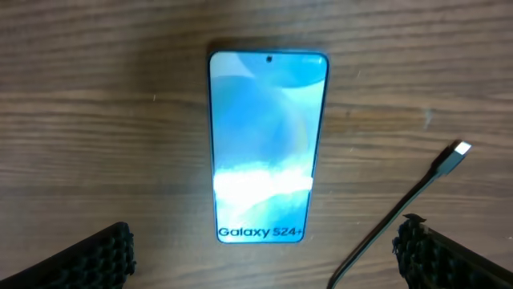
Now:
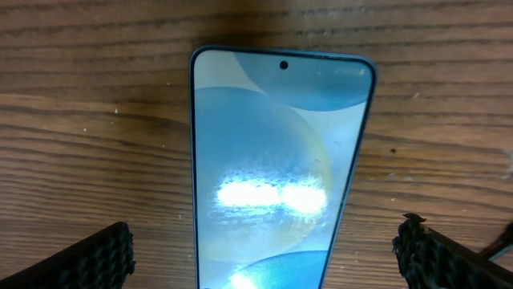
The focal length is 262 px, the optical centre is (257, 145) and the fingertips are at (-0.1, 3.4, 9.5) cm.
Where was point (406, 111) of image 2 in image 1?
[353, 85]
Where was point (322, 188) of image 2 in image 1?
[300, 145]
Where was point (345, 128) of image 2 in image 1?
[312, 101]
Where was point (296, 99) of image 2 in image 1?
[279, 81]
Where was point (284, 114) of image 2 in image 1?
[272, 94]
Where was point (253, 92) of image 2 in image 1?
[250, 79]
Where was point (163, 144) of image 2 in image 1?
[187, 120]
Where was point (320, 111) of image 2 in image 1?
[295, 87]
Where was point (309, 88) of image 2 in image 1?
[286, 73]
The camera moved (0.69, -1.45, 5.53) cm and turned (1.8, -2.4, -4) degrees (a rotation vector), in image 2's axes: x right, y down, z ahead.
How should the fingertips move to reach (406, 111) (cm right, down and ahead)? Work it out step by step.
Match in image 1: (353, 85)
Lens distortion: small
With the camera's turn undone = (353, 85) rotated by (-1.8, 2.4, 4) degrees = (369, 100)
Parallax in x = 369 - 406 = -37 px
Pixels from centre = 369 - 257 = 112 px
Depth = (focal length * move right - pixels from centre * move ahead) / parallax = (262 * 0.69 - 112 * 5.53) / (-37) = (180.78 - 619.36) / (-37) = -438.58 / (-37) = 11.9 cm
Right of the camera = (x - centre x) * depth / focal length = (406 - 257) * 11.9 / 262 = 6.8 cm
Down from the camera = (y - centre y) * depth / focal length = (111 - 145) * 11.9 / 262 = -1.5 cm
From the fingertips = (right, down, depth) - fingertips = (6.8, -1.5, 11.9) - (-0.1, 3.4, 9.5) = (6.9, -4.9, 2.4) cm
Between the fingers? no
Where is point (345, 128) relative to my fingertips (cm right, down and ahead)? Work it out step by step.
Match in image 1: (312, 101)
Lens distortion: small
With the camera's turn undone = (312, 101) rotated by (-1.8, 2.4, 4) degrees = (326, 113)
Parallax in x = 326 - 345 = -19 px
Pixels from centre = 326 - 257 = 69 px
Depth = (focal length * move right - pixels from centre * move ahead) / parallax = (262 * 0.69 - 69 * 5.53) / (-19) = (180.78 - 381.57) / (-19) = -200.79 / (-19) = 10.6 cm
Right of the camera = (x - centre x) * depth / focal length = (345 - 257) * 10.6 / 262 = 3.6 cm
Down from the camera = (y - centre y) * depth / focal length = (128 - 145) * 10.6 / 262 = -0.7 cm
From the fingertips = (right, down, depth) - fingertips = (3.6, -0.7, 10.6) - (-0.1, 3.4, 9.5) = (3.7, -4.1, 1.1) cm
Between the fingers? no
